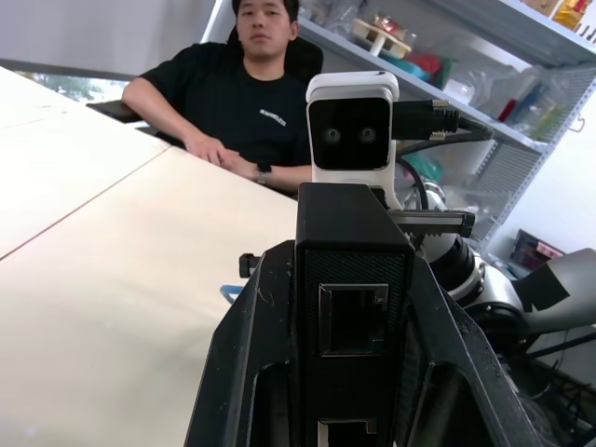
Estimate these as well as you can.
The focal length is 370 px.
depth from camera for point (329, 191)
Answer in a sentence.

Point (329, 191) lies at roughly 10.3 cm from the camera.

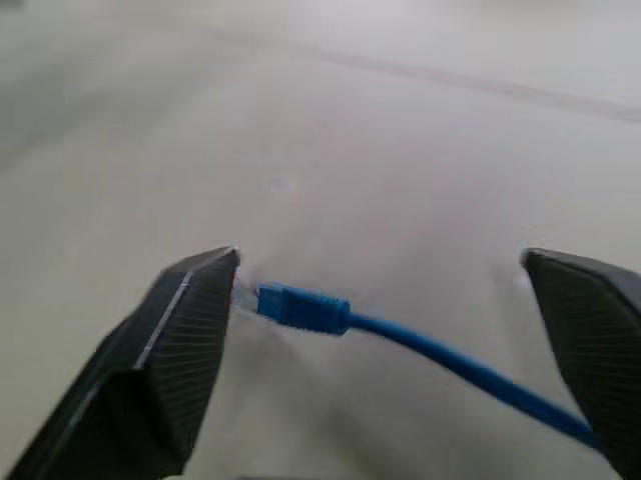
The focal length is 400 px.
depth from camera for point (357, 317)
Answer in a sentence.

Point (357, 317) lies at roughly 10.3 cm from the camera.

